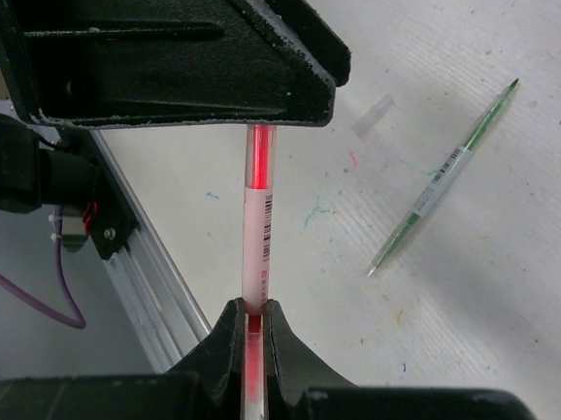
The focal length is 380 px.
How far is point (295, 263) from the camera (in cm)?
30.3
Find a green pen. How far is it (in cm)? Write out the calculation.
Pixel: (451, 168)
Opposite edges: (372, 274), (518, 80)
Apparent span = sqrt((518 - 372)^2 + (274 - 80)^2) = 243 px
Physical span: about 14.4 cm
Distance = focal length * physical span / apparent span = 380 * 14.4 / 243 = 22.5 cm
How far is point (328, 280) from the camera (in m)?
0.285
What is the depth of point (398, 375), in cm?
25.3
